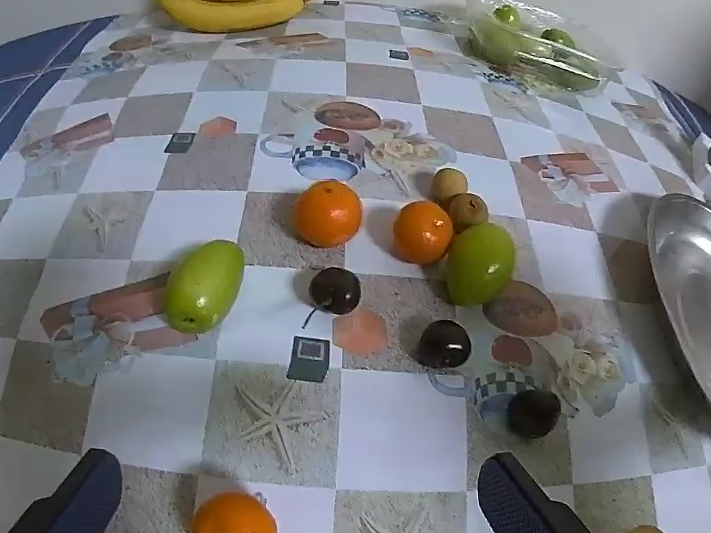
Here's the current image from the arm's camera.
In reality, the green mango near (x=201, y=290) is 3.6 centimeters wide.
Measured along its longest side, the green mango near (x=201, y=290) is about 5.3 centimeters.
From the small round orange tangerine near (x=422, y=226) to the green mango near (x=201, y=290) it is 12.7 centimeters.
